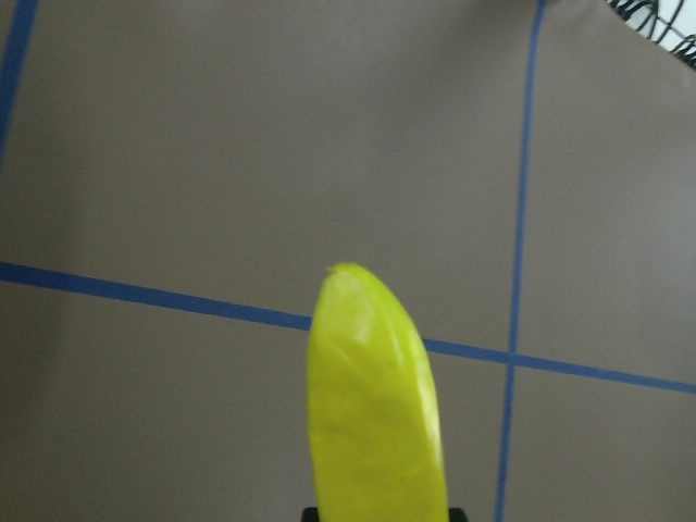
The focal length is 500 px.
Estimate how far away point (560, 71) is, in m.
0.48
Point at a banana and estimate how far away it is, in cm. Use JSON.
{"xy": [375, 445], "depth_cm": 14.3}
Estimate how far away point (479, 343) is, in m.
0.42
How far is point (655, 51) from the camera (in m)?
0.55
